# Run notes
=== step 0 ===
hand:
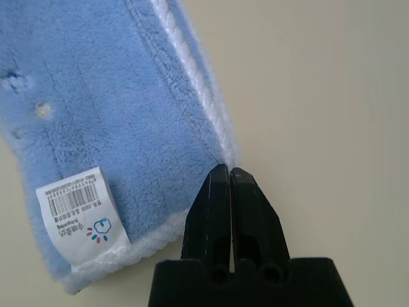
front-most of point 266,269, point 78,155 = point 266,269
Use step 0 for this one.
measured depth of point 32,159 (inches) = 5
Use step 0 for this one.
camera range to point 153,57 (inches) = 6
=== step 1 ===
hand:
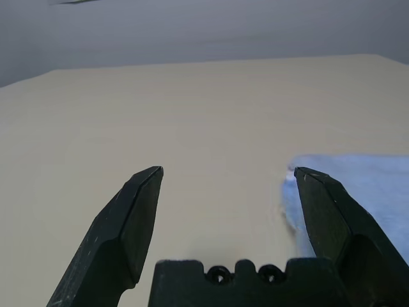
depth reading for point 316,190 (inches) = 4
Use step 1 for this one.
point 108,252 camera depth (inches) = 3
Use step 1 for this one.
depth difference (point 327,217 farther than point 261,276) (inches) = 1
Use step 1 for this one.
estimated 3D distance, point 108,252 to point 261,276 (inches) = 2
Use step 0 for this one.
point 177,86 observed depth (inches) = 6
